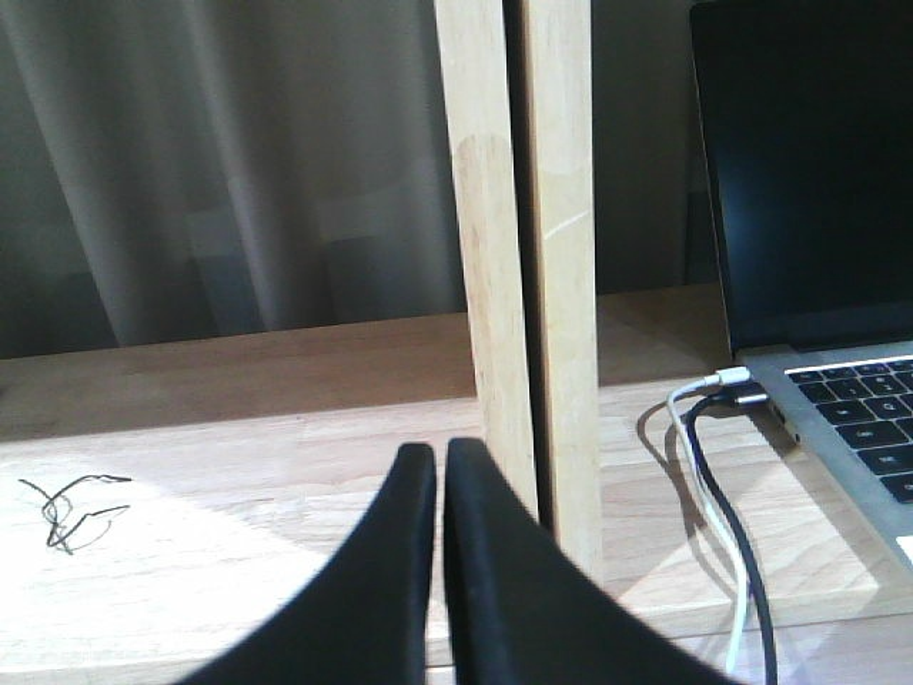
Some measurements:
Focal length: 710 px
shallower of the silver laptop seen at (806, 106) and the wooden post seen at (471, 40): wooden post
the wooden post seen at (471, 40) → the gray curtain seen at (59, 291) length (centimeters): 59.1
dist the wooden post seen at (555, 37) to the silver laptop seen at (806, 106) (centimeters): 31.1
